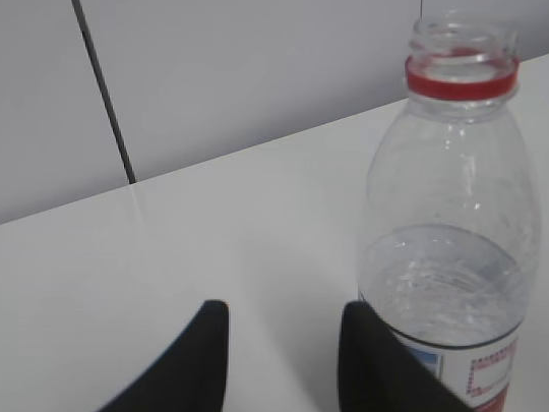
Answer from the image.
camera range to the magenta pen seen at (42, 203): not in frame
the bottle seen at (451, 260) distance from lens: 159 mm
